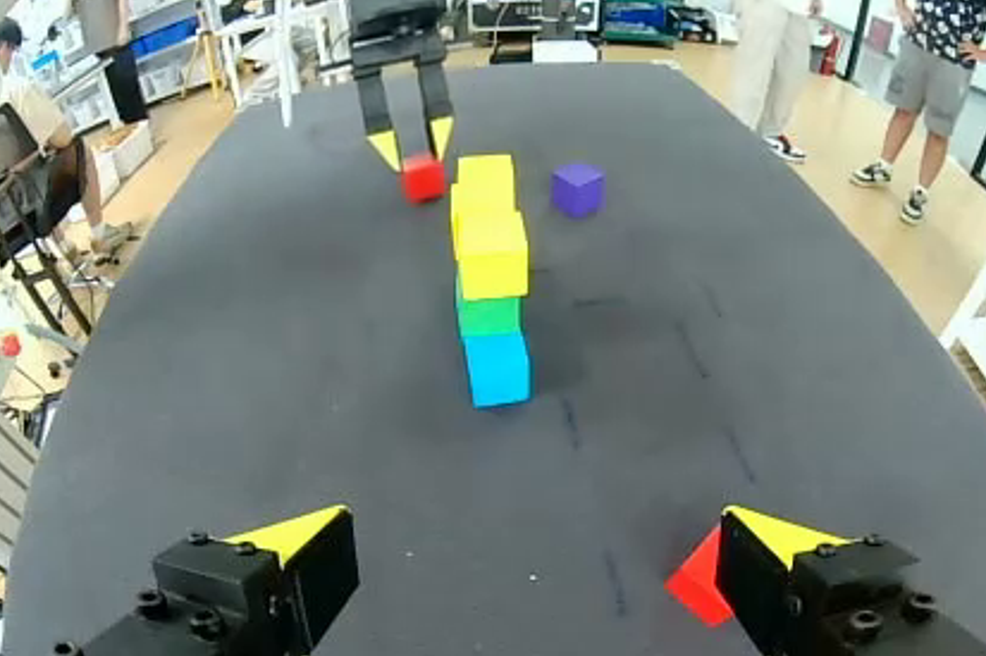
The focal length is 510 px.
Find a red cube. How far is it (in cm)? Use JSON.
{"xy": [421, 170], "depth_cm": 39.0}
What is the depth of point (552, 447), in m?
0.250
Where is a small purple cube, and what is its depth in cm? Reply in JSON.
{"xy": [574, 182], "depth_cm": 37.6}
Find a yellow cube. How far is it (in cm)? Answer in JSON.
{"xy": [495, 246], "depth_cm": 21.7}
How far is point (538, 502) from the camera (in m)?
0.230
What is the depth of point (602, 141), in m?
0.492
